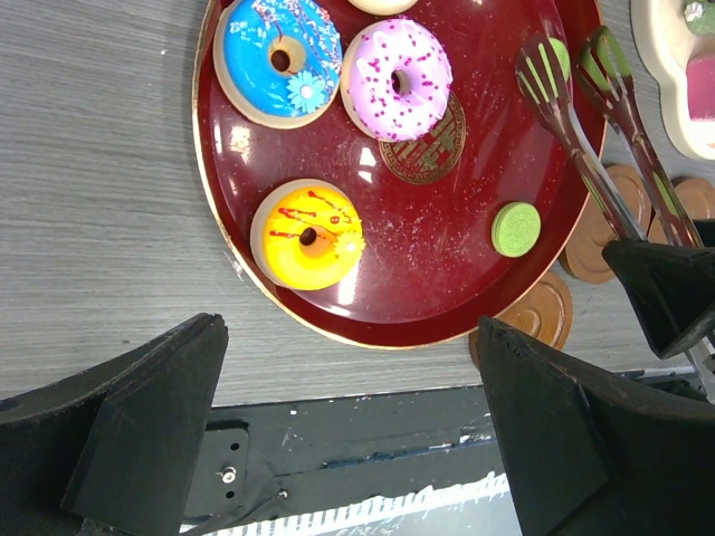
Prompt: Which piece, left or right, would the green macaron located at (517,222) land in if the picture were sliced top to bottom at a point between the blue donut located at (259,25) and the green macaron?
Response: right

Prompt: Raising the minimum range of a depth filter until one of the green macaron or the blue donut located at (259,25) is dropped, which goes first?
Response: the blue donut

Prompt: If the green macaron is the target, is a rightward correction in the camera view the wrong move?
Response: no

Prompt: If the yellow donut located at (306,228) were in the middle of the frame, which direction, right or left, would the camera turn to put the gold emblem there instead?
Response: right

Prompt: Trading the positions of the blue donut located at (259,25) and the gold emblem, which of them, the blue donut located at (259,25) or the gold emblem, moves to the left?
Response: the gold emblem

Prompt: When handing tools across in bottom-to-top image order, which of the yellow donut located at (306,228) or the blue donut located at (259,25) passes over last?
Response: the blue donut

